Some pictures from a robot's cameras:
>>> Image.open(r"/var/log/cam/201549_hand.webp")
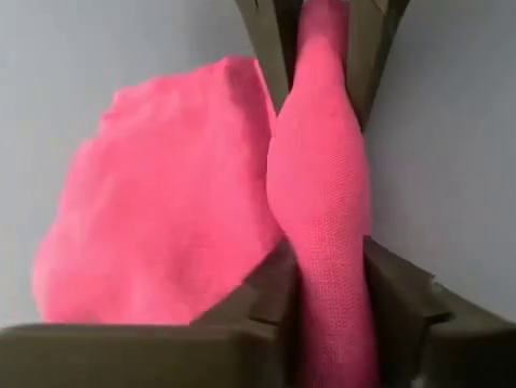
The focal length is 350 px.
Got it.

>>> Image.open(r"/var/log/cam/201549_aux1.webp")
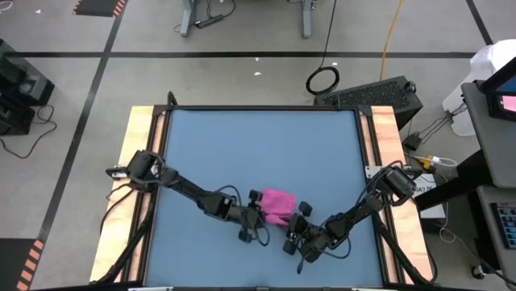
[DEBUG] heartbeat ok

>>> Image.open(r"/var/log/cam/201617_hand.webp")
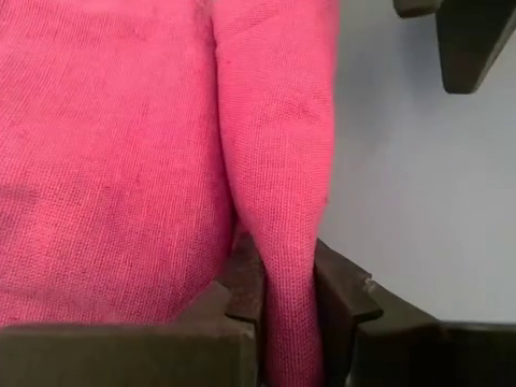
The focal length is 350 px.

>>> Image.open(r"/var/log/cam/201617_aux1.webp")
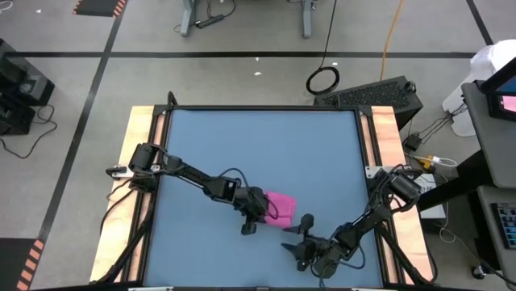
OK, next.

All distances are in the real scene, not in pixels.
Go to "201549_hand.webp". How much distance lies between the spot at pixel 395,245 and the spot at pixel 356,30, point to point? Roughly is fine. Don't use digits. Seven centimetres.
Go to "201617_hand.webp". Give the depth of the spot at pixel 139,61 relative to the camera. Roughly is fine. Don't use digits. Thirteen centimetres.
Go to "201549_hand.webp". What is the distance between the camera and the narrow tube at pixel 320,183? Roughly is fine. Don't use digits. Nine centimetres.
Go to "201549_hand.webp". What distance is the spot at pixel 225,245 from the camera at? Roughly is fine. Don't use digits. Twelve centimetres.
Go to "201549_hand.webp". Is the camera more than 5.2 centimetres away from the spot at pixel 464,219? Yes.
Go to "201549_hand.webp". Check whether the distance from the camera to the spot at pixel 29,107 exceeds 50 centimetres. No.
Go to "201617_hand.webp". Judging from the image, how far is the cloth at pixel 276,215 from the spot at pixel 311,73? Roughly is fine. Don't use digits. Five centimetres.
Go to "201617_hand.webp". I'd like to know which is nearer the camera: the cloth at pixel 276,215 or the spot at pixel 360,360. The spot at pixel 360,360.
